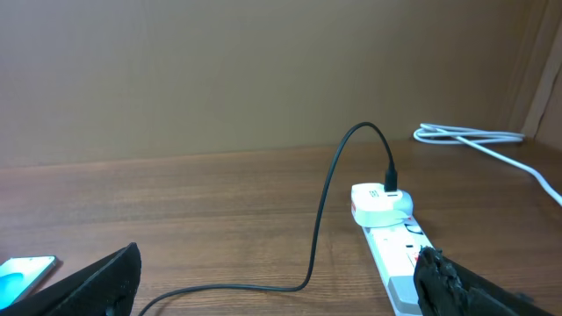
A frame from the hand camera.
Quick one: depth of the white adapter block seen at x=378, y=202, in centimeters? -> 33.3 centimeters
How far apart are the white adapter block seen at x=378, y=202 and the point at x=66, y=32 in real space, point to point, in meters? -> 0.619 meters
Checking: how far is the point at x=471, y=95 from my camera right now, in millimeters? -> 608 millimeters
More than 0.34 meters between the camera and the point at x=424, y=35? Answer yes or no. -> yes
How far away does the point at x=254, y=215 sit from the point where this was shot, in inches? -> 16.5 inches
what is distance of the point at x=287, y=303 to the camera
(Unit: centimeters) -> 28.5 centimeters
